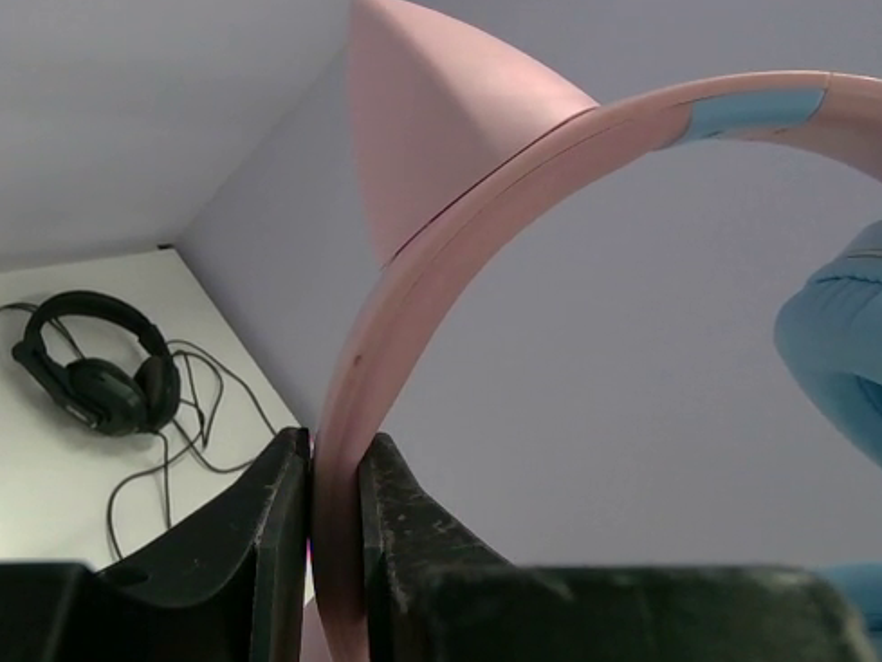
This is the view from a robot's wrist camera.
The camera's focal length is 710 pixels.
**Question:** To touch the cat ear and then the headphones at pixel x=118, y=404, should the gripper travel to the right or left?
Options: left | right
**Answer:** left

**Question:** If someone pokes the right side of the cat ear from the camera's perspective, does it slide closer or farther with respect to the headphones?
Options: closer | farther
**Answer:** closer

**Question:** If a depth image from this camera shows near things brighter, would the cat ear appear brighter than the headphones?
Options: yes | no
**Answer:** yes

